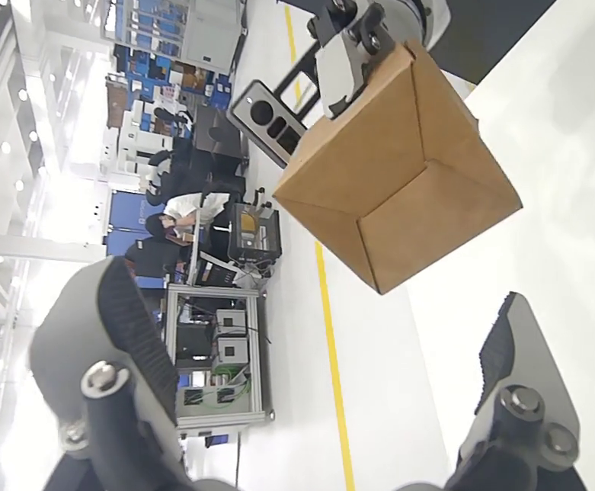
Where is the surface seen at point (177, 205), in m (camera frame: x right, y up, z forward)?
(-1.102, 0.366, 3.443)

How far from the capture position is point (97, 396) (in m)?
0.072

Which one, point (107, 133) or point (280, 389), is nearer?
point (280, 389)

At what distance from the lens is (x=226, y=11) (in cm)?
557.6

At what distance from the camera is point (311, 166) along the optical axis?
16.2cm

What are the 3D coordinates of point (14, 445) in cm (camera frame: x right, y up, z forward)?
(-418.0, -291.3, 505.9)

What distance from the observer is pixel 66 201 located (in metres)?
6.575

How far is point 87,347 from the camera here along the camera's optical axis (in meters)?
0.082

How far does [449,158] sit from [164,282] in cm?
377.4

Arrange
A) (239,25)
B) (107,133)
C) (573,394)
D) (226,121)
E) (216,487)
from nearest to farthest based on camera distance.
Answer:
(216,487) < (573,394) < (226,121) < (239,25) < (107,133)

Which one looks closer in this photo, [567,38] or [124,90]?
[567,38]

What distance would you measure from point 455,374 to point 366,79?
1.823ft

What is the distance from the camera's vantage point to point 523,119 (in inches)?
20.58

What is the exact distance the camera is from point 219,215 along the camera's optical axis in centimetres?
360.6

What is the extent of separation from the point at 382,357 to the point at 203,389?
1.935m

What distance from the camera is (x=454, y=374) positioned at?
22.96 inches

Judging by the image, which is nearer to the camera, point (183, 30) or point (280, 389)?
point (280, 389)

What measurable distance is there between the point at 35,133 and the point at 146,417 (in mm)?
8387

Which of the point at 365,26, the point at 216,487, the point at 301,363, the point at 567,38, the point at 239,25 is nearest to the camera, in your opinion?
the point at 216,487

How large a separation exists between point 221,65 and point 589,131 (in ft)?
20.692

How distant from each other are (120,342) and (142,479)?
0.034 metres

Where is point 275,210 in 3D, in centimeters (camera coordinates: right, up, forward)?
(-21.1, 33.4, 361.0)

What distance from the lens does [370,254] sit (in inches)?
6.97
